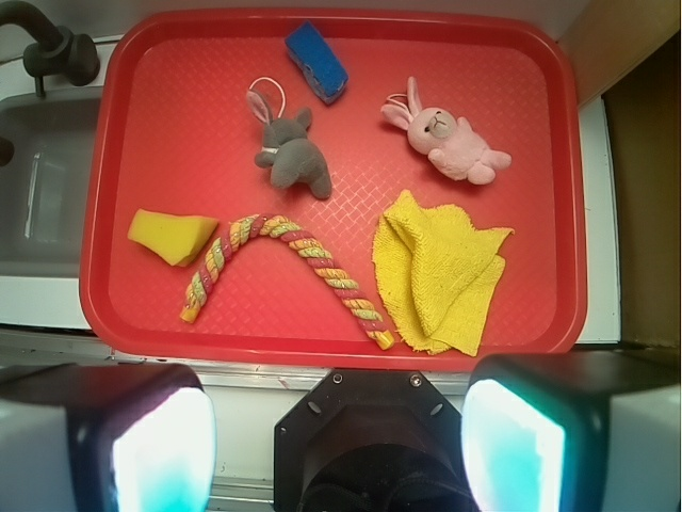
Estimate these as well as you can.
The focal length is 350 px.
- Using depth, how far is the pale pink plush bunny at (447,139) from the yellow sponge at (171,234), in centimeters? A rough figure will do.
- Roughly 22 cm
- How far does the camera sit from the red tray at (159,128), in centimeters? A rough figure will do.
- Roughly 30 cm
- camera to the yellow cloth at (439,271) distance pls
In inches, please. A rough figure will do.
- Roughly 10 in
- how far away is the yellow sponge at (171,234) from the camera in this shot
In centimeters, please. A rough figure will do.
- Roughly 27 cm
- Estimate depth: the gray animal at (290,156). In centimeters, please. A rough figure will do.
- Roughly 25 cm
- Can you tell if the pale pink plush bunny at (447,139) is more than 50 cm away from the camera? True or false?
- False
